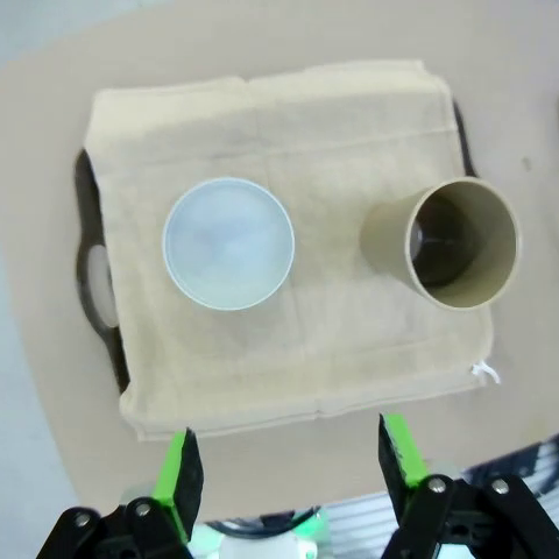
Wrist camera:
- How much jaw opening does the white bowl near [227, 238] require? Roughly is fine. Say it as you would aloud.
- twelve centimetres
